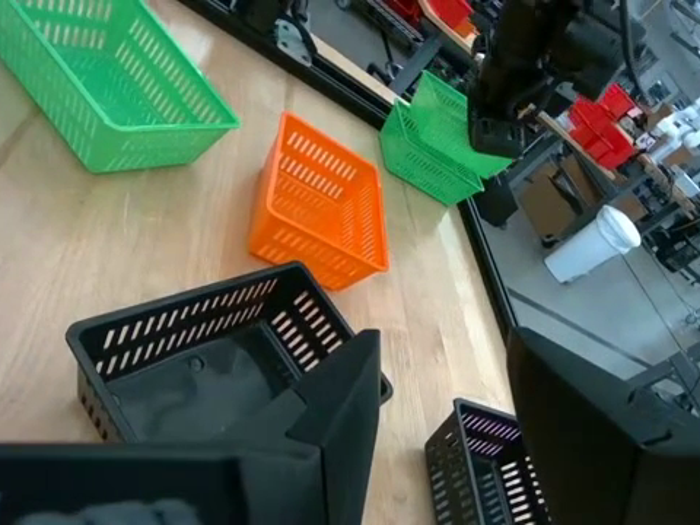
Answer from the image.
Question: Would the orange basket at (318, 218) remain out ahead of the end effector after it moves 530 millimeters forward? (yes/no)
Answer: no

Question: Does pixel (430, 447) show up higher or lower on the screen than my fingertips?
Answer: lower

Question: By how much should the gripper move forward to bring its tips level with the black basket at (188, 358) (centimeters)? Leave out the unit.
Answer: 15.2

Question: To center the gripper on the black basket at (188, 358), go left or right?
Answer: left

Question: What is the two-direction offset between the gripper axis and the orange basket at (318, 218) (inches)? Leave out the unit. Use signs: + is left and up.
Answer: +3.5, -2.5

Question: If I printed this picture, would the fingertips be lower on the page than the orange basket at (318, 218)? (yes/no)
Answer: yes

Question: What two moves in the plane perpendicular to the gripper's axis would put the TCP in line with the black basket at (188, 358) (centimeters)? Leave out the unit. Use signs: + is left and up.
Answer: +13.6, -9.6

